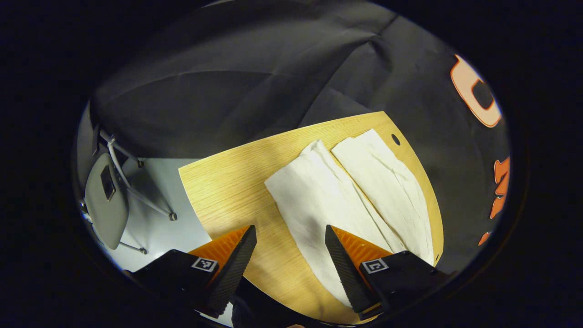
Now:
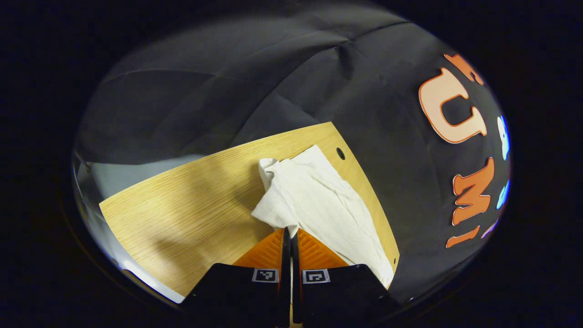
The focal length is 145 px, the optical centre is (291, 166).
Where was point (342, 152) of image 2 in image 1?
[397, 138]
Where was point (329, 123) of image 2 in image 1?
[382, 112]
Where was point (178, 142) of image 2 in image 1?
[241, 135]
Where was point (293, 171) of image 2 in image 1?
[354, 149]
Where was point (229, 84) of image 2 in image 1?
[286, 81]
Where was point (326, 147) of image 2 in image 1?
[382, 133]
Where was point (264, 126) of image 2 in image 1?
[323, 118]
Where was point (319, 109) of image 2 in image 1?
[370, 99]
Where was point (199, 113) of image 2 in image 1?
[261, 108]
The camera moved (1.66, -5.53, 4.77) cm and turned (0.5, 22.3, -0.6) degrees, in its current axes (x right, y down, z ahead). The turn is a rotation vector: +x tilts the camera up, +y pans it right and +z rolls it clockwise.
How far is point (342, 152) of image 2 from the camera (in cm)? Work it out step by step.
In image 1: (397, 138)
Lens distortion: too large to triangulate
Depth by eye ≈ 58.1 cm
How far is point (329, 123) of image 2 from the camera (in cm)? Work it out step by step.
In image 1: (382, 112)
Lens distortion: too large to triangulate
Depth by eye ≈ 65.8 cm
